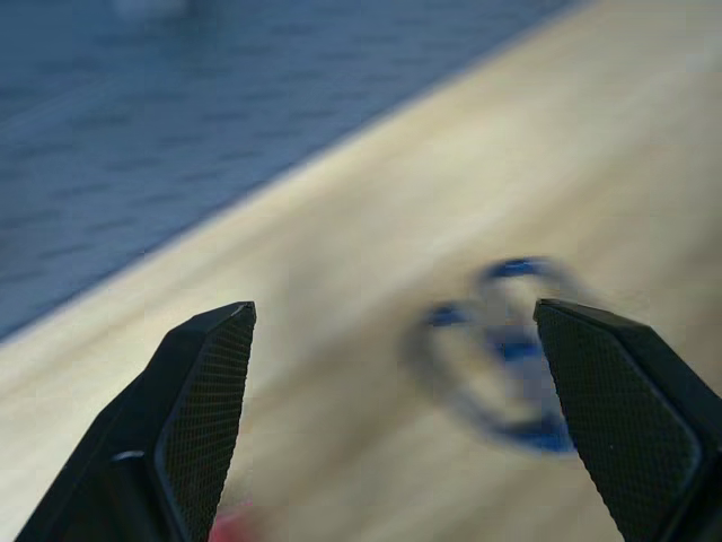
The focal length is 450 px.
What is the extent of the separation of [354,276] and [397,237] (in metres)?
0.033

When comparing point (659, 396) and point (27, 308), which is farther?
point (27, 308)

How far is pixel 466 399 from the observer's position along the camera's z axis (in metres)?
0.198

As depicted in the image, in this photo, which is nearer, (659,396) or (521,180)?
(659,396)

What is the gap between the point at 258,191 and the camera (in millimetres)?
270

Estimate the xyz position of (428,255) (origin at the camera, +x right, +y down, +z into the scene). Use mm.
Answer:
(36, -10, 239)

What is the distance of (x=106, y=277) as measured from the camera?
0.826 feet

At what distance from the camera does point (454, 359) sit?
0.208m

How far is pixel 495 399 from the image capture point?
19.6 cm

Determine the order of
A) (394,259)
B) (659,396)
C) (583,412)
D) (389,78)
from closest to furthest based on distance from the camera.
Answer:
(659,396), (583,412), (394,259), (389,78)

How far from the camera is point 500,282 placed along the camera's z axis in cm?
22.6

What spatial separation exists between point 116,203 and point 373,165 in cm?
14.8

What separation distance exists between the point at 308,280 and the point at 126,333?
3.82 inches

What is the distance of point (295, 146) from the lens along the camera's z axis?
0.278 metres

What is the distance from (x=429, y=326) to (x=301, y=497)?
9.5 cm

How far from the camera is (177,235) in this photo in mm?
267

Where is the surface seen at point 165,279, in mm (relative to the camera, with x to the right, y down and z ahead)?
(-107, 3, 242)
